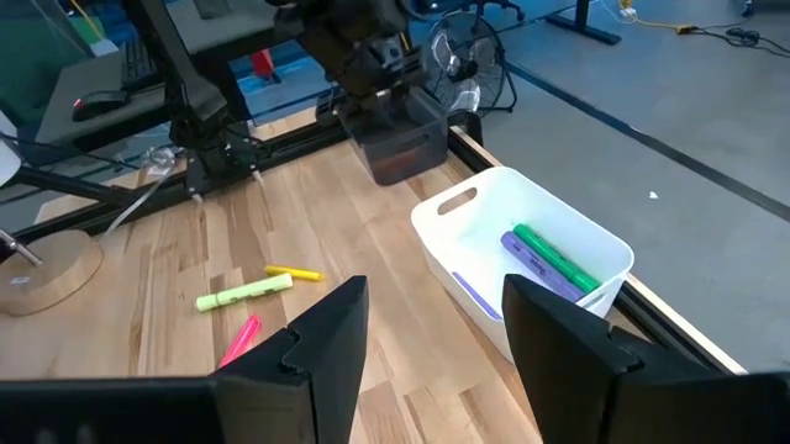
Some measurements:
Q: If you rotated the image a half turn, which side of the green marker at (273, 284) would the purple marker at (520, 247) be on, right or left?
A: Left.
Q: Pushing the purple marker at (520, 247) from its left side in the image, would it travel toward the edge or the middle of the photo?
A: The edge.
Q: Which way, right or left, would I slide the gripper in a photo edit to move it away from the green marker at (273, 284)?
A: Right.
